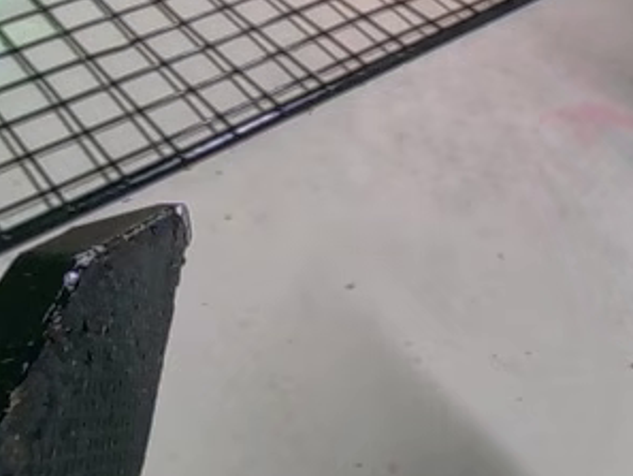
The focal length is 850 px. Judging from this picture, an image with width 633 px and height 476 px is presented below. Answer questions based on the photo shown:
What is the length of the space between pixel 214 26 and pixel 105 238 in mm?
136

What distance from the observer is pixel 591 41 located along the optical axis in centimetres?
20.6

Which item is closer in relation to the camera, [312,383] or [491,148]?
[312,383]

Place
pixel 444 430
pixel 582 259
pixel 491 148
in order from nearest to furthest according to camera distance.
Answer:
pixel 444 430
pixel 582 259
pixel 491 148

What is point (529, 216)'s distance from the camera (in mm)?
169

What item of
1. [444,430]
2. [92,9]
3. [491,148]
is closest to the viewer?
[444,430]

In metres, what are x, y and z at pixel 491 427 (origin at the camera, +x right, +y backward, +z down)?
(0.029, -0.139, 0.031)

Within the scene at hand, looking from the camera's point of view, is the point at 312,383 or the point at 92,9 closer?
the point at 312,383

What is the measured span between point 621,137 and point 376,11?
0.071 metres

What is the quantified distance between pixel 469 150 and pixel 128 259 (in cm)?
11.0

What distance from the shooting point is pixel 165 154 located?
182 millimetres

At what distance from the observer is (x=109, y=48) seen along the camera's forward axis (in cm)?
20.5

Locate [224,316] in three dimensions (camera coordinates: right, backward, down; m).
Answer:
(-0.016, -0.154, 0.014)

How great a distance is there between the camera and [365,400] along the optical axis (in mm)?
143

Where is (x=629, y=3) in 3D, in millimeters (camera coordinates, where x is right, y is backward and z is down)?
(84, -216, -63)

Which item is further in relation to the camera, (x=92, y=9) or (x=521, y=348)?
(x=92, y=9)

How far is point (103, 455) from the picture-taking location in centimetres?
8.0

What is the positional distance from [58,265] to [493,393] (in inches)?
3.43

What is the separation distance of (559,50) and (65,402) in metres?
0.165

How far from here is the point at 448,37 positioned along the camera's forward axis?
0.677 feet

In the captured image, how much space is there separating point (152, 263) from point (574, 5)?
163 mm

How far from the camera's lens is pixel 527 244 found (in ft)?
0.539

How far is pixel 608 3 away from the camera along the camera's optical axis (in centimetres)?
21.6
